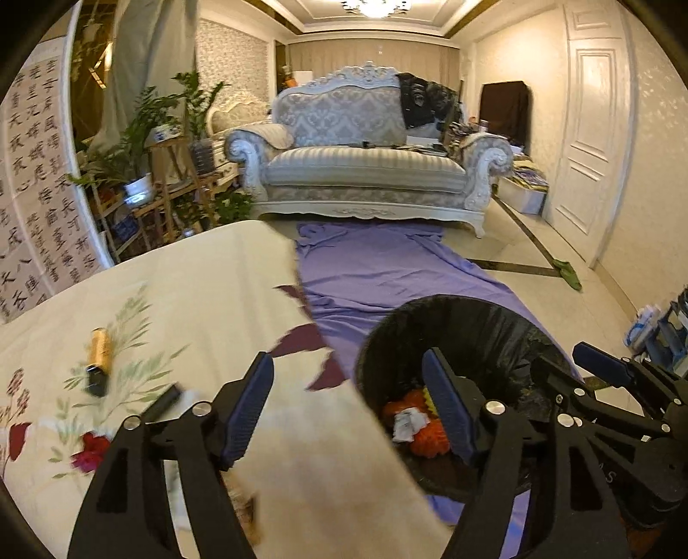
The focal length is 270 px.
Operator: Could you tell me how far apart the surface at (300, 310) and the surface at (366, 318) really are? No need to be exact.
Robot: around 86cm
Operator: Please determine whether the surface at (392, 423) is closer to the camera than the surface at (366, 318). True or false?
Robot: true
Operator: What distance is the surface at (300, 310) from the camera at? No need to be exact.
Robot: around 23cm
Operator: Give me the range from the camera to the surface at (569, 335). No need to be exact.
Robot: around 94cm
Operator: For this image, is the camera closer to the surface at (268, 460) or not, when compared with the surface at (203, 119)? True or false?
Robot: true
Operator: Determine whether the surface at (553, 313) is positioned at a distance of less than 50cm from the camera. True or false?
Robot: false
Operator: Measure the surface at (553, 313) to the surface at (203, 119), straight line. No need to be exact.
Robot: around 216cm
